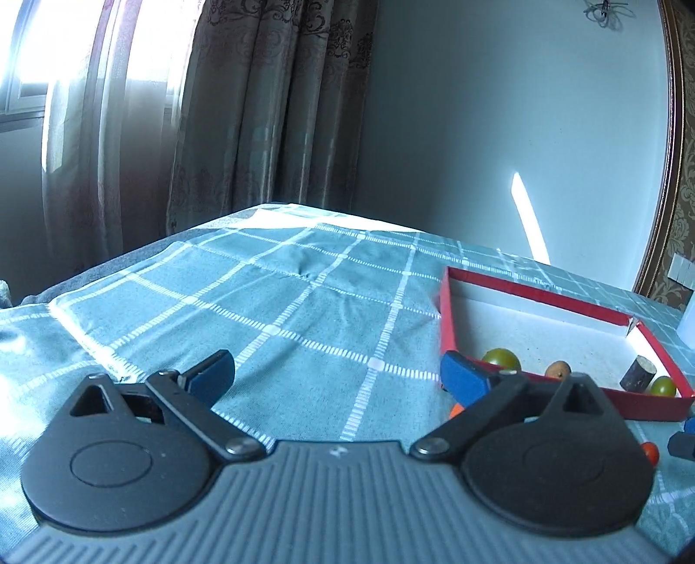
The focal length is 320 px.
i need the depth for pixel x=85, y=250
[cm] 58.7 centimeters
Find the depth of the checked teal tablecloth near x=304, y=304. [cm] 31.7 centimeters
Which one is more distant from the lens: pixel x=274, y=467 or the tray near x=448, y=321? the tray near x=448, y=321
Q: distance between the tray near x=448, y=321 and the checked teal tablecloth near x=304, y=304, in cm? 13.8 centimeters
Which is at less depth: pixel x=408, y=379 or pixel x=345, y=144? pixel x=408, y=379
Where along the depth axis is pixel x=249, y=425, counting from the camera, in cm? 16.9 centimeters
